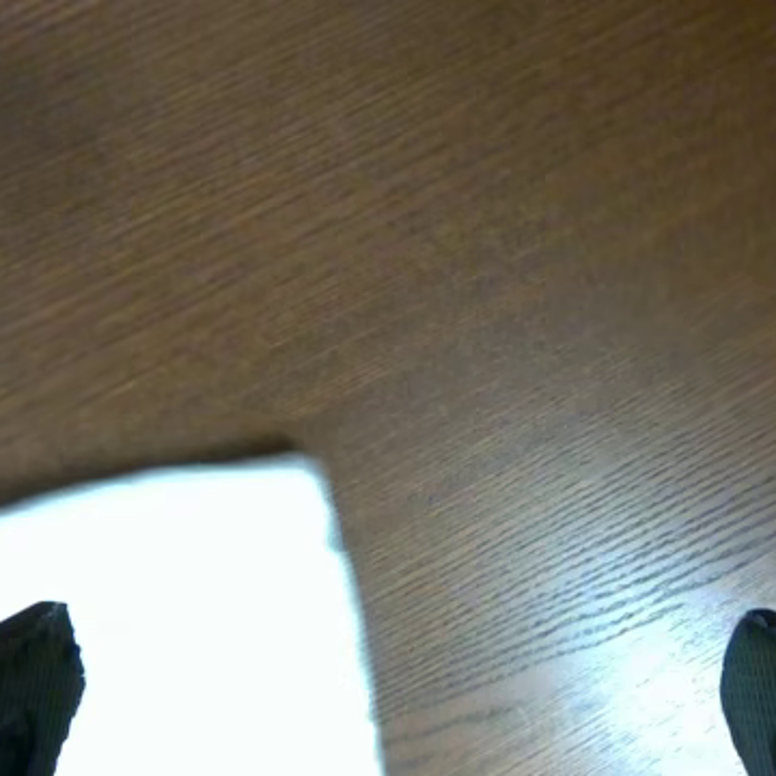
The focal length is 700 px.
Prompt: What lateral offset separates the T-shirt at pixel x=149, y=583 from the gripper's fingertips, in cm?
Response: Lining my fingers up with the T-shirt at pixel x=149, y=583 takes a sideways move of 8.3 cm to the left.

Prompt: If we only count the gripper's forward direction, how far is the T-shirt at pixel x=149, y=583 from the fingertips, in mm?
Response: The gripper's remaining advance to be level with the T-shirt at pixel x=149, y=583 is 108 mm.

